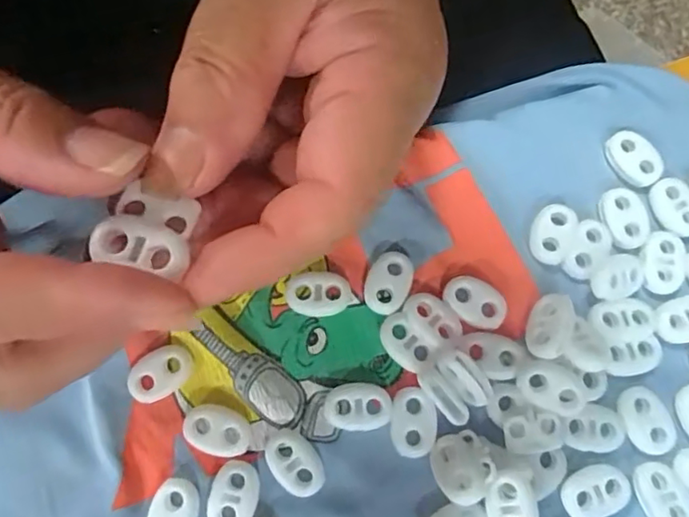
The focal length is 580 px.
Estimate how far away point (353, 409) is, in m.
0.19
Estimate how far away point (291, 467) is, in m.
0.18
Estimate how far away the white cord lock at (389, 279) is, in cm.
20.0
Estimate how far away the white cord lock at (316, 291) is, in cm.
20.0
